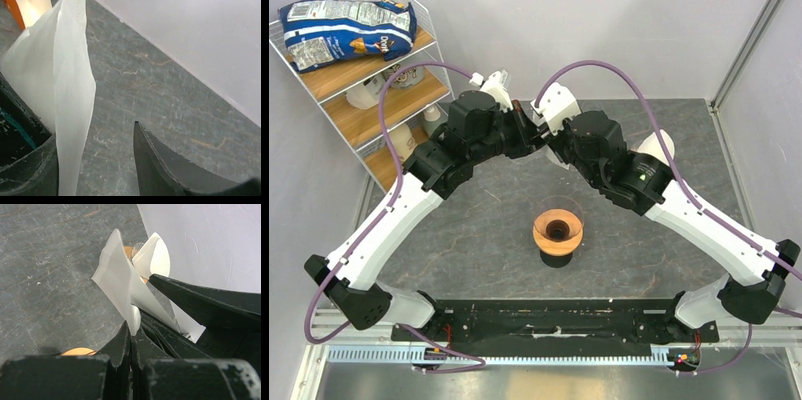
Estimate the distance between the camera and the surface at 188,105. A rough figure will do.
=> Roughly 68 cm
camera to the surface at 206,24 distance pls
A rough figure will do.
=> Roughly 61 cm
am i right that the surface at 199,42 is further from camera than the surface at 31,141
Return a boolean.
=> True
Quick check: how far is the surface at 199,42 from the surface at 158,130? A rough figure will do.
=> Roughly 23 cm
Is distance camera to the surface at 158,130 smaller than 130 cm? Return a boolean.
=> True
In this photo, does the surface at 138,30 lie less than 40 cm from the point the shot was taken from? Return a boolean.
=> False
